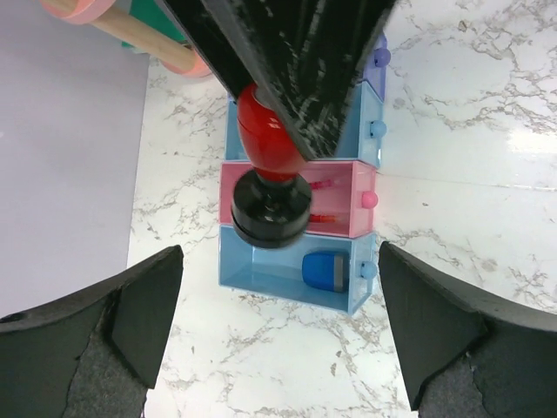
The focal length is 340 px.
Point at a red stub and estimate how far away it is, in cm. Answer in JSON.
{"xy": [271, 151], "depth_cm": 12.8}
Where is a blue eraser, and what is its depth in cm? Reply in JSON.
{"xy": [325, 269], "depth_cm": 39.2}
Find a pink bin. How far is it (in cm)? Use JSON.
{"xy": [337, 187], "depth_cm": 40.7}
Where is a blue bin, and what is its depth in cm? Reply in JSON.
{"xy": [265, 272], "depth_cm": 45.7}
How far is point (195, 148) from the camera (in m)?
0.522
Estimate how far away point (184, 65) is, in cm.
47.6
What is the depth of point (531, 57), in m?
0.322
